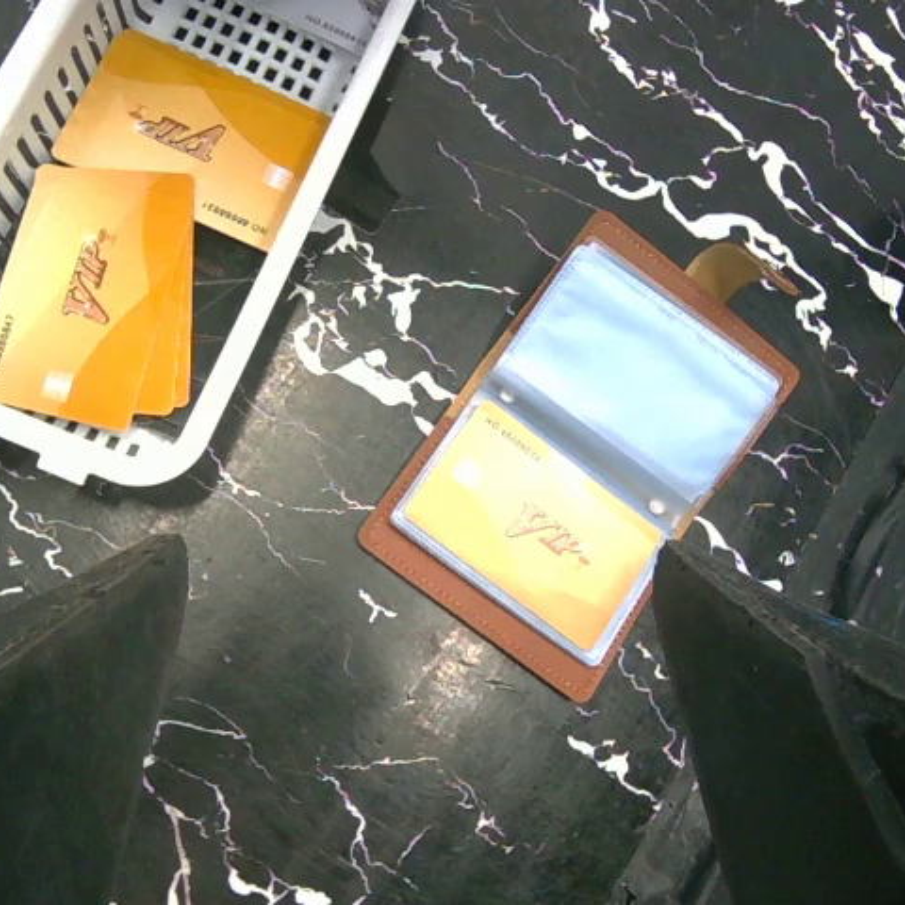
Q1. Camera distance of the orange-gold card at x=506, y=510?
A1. 299mm.

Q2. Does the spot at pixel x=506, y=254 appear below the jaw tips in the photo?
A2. No.

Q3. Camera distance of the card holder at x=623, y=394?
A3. 306mm.

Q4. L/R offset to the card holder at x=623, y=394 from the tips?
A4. Right: 75mm.

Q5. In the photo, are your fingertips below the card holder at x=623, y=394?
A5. Yes.

